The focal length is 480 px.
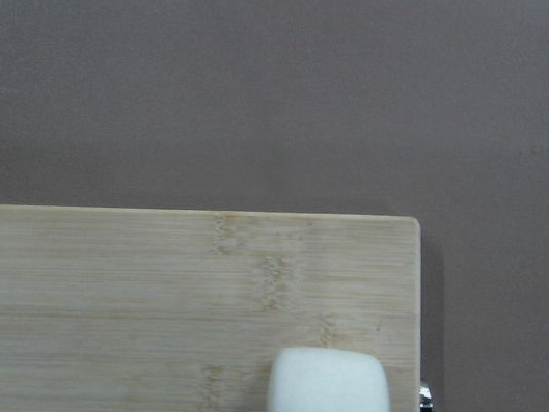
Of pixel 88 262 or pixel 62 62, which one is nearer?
pixel 88 262

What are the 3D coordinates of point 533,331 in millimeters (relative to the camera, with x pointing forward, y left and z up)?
(181, -99, -48)

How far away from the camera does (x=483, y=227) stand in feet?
0.609

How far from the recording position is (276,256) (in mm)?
170

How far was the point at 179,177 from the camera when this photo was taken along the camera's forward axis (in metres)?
0.192

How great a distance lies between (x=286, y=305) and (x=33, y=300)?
0.089 metres

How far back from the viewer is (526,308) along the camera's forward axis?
0.182 metres

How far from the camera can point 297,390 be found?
0.136m

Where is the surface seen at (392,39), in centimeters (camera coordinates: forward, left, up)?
(19.3, -4.8, 6.7)

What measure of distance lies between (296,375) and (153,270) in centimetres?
6.4

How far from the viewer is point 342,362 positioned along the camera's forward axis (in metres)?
0.142

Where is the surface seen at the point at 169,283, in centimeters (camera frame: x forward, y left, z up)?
(17.1, 3.7, -2.7)

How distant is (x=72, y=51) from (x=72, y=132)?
1.33 inches

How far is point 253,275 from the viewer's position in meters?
0.170

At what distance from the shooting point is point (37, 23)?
20.0cm

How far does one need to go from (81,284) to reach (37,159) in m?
0.058

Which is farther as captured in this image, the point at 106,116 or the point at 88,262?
the point at 106,116

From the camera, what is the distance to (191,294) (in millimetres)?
170

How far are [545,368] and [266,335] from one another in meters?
0.107

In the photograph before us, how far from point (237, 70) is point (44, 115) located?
80 millimetres

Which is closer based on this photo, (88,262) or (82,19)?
(88,262)
